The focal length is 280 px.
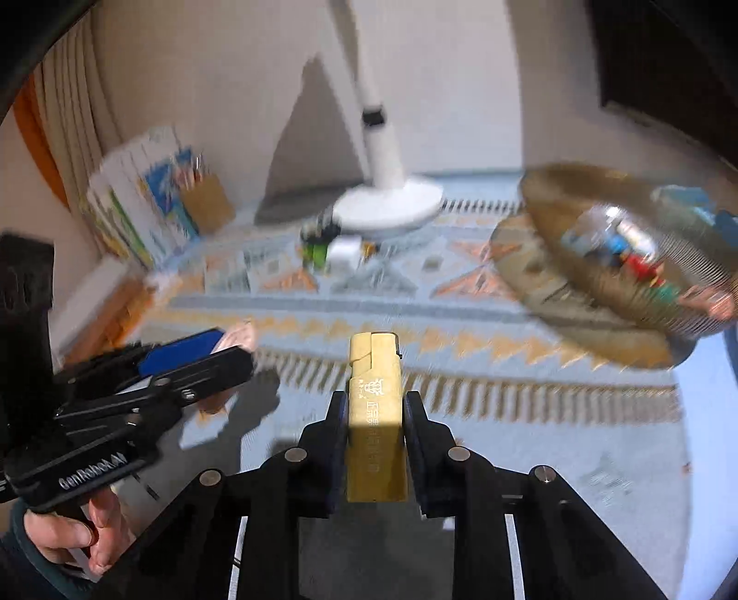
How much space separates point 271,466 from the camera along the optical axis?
0.221 ft

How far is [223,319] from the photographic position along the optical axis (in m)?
0.294

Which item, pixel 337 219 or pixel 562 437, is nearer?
pixel 562 437

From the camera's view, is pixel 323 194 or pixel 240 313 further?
pixel 323 194

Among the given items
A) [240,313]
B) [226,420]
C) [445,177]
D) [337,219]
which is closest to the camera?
[226,420]

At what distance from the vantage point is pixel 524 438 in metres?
0.142

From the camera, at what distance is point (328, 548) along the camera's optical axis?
12.4 cm

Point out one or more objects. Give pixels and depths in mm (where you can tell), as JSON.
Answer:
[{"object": "ribbed glass bowl", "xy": [623, 259]}, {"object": "yellow lighter", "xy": [376, 416], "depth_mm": 101}, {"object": "pink case", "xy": [238, 337]}]

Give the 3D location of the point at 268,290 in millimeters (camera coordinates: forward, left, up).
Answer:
(309, 118, 43)

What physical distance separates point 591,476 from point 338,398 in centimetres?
15.2

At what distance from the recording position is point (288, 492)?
60 millimetres

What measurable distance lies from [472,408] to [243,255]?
0.383 meters

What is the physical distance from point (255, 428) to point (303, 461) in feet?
0.473

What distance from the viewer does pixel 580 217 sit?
0.758 feet

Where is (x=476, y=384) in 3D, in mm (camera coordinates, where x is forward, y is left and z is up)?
(175, -68, -37)

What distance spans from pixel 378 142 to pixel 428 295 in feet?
0.786

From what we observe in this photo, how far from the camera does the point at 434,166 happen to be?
399mm

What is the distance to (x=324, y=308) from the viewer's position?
0.262m
